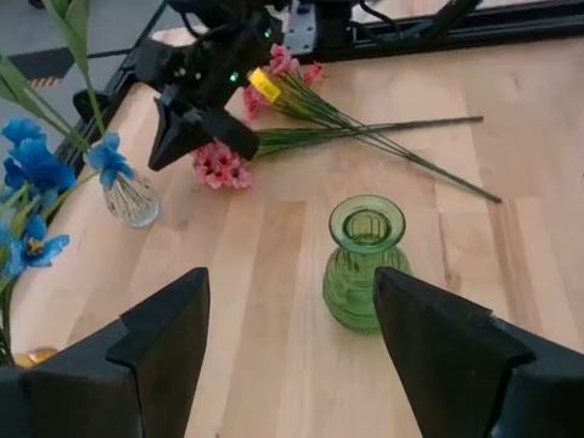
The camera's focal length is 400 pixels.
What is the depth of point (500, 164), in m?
0.436
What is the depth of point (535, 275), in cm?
35.2
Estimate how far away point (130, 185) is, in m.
0.466
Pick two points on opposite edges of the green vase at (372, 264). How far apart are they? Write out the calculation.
Actual span: about 6.3 cm
Edge pixels: (329, 260), (410, 268)
Span in the image = sqrt((410 - 329)^2 + (268 - 260)^2) = 81 px
